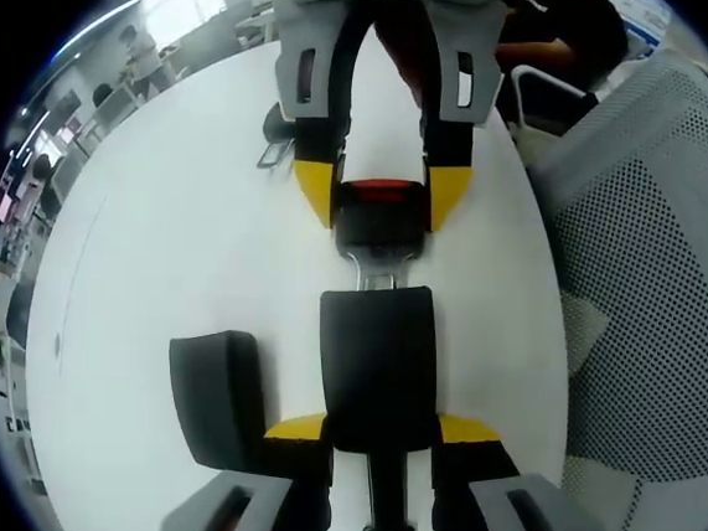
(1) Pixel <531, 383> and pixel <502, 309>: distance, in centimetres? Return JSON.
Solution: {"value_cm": 4.8}
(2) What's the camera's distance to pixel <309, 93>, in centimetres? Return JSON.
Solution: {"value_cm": 10.9}
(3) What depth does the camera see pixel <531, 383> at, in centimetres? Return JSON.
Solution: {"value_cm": 11.3}
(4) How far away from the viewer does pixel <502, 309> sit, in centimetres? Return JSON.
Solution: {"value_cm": 13.3}
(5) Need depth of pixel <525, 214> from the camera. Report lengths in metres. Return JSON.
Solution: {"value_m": 0.158}
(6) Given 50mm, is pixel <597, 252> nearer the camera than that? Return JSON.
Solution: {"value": false}
